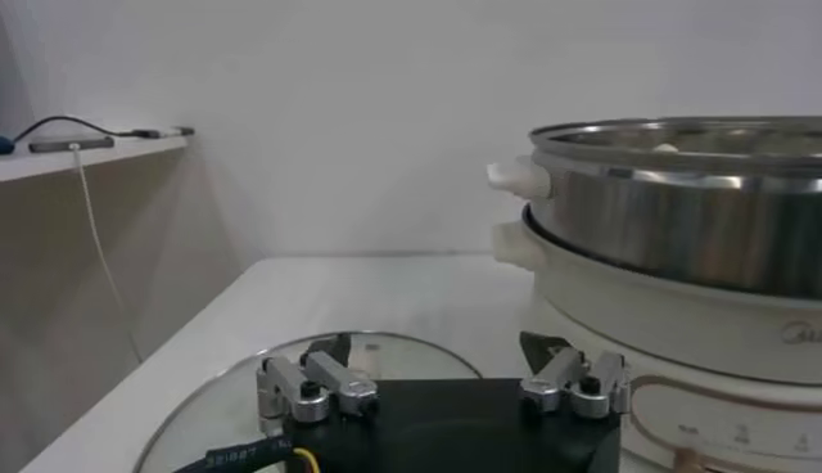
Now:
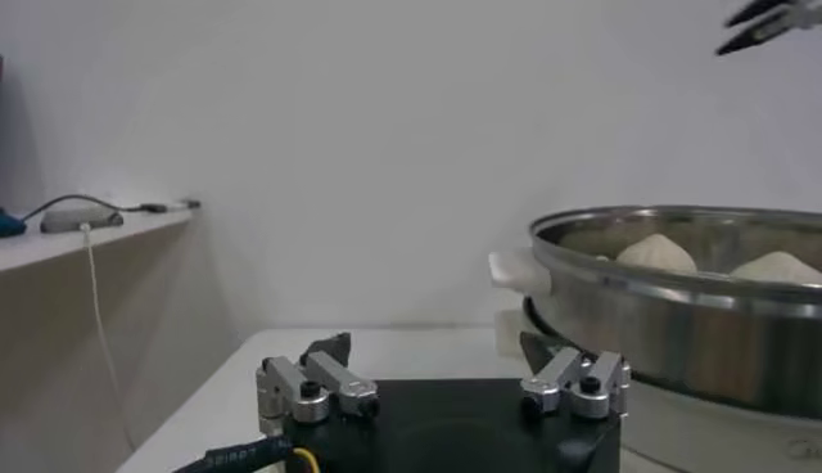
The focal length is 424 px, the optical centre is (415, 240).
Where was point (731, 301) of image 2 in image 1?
[739, 181]
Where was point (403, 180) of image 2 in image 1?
[402, 102]
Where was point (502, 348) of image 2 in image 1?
[500, 255]
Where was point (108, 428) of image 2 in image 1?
[120, 355]
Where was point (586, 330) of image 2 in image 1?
[584, 229]
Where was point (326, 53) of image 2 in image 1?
out of view
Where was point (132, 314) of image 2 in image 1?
[134, 245]
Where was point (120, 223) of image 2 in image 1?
[110, 145]
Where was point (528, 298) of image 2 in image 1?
[527, 208]
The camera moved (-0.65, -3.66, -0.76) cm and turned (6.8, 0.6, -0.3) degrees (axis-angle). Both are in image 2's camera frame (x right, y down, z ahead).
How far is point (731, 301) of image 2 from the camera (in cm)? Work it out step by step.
In image 1: (739, 181)
Lens distortion: small
Without the rotation = (739, 181) rotated by (-6.8, -0.6, 0.3) degrees = (729, 234)
Parallax in y = 234 - 301 = -67 px
Pixels from centre = 234 - 240 = -6 px
Depth = (focal length * move down - pixels from centre * move ahead) / parallax = (424 * (-3.66) - (-6) * (-0.76)) / (-67) = (-1551.84 - 4.56) / (-67) = -1556.4 / (-67) = 23.2 cm
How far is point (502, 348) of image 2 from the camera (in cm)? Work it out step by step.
In image 1: (500, 255)
Lens distortion: small
Without the rotation = (500, 255) rotated by (-6.8, -0.6, 0.3) degrees = (496, 306)
Parallax in y = 306 - 348 = -42 px
Pixels from centre = 306 - 240 = 66 px
Depth = (focal length * move down - pixels from centre * move ahead) / parallax = (424 * (-3.66) - 66 * (-0.76)) / (-42) = (-1551.84 - (-50.16)) / (-42) = -1501.68 / (-42) = 35.8 cm
